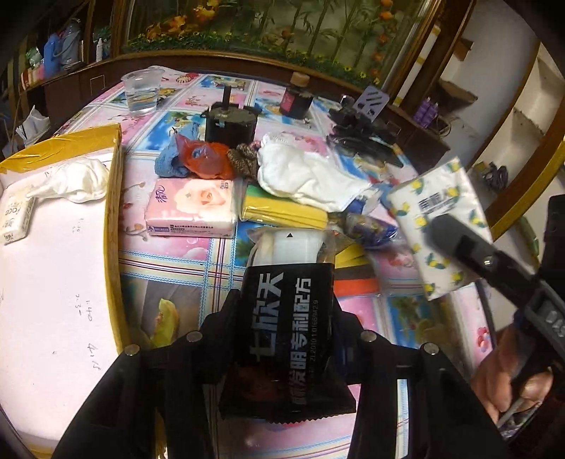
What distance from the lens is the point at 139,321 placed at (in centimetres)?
12.4

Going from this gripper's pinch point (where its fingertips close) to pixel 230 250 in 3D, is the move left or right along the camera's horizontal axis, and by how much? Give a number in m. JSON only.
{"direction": "left", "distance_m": 0.043}

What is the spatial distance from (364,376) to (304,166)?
0.184m

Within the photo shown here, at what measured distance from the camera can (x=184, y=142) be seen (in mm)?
169

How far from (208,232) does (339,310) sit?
122 millimetres

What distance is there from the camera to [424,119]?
108.1 centimetres

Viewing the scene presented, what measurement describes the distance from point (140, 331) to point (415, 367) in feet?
0.535

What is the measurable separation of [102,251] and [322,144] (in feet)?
1.155

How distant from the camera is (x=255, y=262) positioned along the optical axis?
11.7 cm

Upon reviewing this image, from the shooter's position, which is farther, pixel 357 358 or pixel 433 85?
pixel 433 85

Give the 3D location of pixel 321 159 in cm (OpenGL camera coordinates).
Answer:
(4.9, 9.6, -25.2)

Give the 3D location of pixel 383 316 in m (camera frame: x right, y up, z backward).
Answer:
(0.099, -0.076, -0.184)

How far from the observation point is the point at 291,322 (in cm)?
9.1

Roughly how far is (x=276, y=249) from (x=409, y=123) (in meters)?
1.536

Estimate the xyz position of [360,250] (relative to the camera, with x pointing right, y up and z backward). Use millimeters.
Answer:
(77, -13, -202)

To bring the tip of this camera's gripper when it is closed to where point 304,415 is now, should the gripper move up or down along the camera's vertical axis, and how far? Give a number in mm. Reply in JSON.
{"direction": "down", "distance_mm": 45}

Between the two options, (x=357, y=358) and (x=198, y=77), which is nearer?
(x=357, y=358)

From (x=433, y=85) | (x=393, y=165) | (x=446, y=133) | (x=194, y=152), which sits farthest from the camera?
(x=446, y=133)

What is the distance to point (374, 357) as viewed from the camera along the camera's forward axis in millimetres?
64

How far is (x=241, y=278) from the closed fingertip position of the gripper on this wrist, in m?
0.051

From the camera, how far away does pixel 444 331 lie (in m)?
0.191

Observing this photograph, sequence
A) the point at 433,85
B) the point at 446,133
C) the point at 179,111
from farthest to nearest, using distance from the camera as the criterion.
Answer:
the point at 446,133, the point at 433,85, the point at 179,111

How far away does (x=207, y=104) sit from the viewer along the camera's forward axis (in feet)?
1.104

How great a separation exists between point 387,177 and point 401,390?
1.123 ft

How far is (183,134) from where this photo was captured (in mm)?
188

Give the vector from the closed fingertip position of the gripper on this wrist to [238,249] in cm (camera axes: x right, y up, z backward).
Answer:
(-3.7, 2.5, -5.4)
